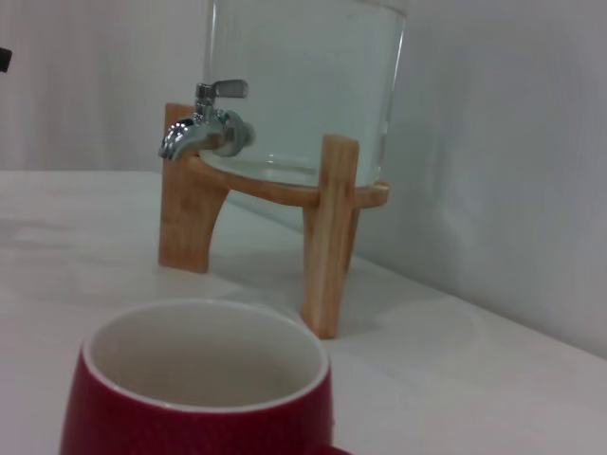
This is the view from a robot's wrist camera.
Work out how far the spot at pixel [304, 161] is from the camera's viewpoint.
41.6 cm
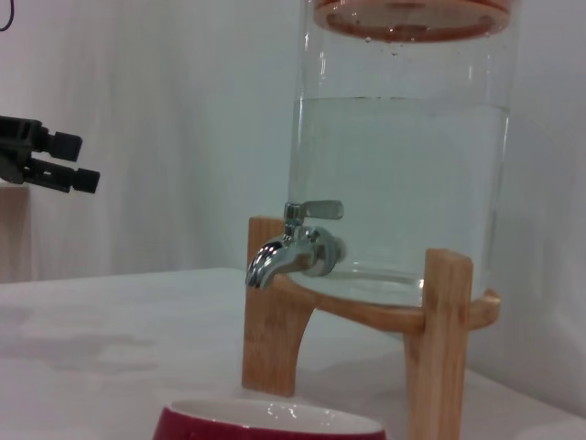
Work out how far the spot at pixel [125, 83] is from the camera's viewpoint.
124.0 cm
